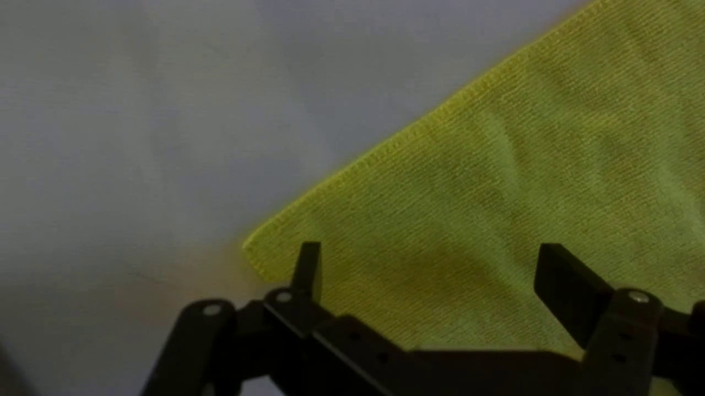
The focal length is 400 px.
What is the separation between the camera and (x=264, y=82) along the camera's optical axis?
164 mm

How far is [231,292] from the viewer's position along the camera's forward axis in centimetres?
18.2

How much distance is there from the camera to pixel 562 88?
16.1cm

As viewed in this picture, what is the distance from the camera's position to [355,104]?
0.544 feet

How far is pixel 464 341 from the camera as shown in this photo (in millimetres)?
183

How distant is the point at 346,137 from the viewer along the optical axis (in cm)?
16.8

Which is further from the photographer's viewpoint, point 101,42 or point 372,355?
point 101,42

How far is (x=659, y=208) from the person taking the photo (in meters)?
0.17

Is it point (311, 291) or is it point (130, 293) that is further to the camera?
point (130, 293)

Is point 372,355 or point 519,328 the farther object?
point 519,328

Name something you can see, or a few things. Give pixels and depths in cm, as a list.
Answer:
- towel [473,176]: 16.7 cm
- smooth table [137,138]: 16.9 cm

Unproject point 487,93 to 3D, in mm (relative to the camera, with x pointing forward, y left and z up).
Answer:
(163, -53, 43)

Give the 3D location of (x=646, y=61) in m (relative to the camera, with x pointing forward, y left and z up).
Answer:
(0.159, -0.115, 0.055)

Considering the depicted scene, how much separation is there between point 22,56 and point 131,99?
0.148 feet

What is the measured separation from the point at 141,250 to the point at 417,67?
0.14 m

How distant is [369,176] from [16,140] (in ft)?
0.49

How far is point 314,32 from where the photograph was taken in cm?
16.0

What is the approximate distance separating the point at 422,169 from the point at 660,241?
0.11 metres
